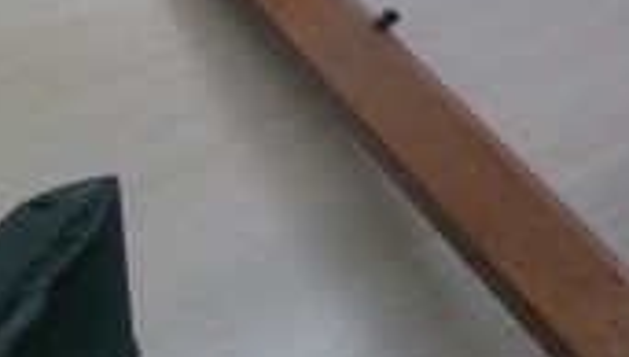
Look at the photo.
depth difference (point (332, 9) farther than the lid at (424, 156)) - 2.6 cm.
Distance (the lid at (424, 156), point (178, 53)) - 7.8 cm.
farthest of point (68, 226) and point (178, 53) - Point (178, 53).
